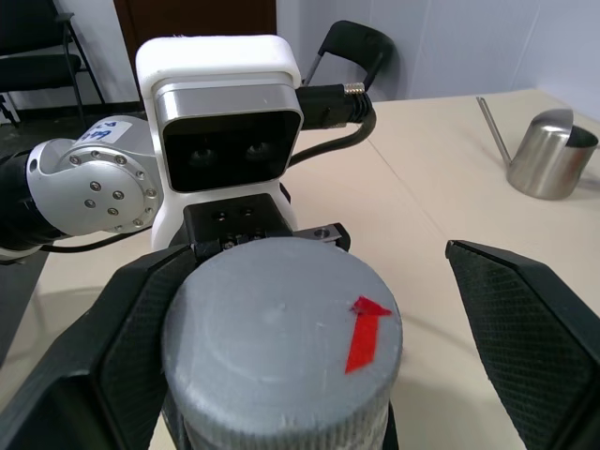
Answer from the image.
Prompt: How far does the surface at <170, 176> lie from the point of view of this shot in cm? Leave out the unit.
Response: 12.2

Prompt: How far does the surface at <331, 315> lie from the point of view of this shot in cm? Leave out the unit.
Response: 7.2

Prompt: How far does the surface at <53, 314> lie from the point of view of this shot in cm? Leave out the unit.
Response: 31.4

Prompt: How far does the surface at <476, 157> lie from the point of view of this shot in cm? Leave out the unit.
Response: 53.1

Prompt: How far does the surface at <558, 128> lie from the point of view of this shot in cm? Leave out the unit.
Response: 42.3

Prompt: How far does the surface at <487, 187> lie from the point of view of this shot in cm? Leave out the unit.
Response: 47.3

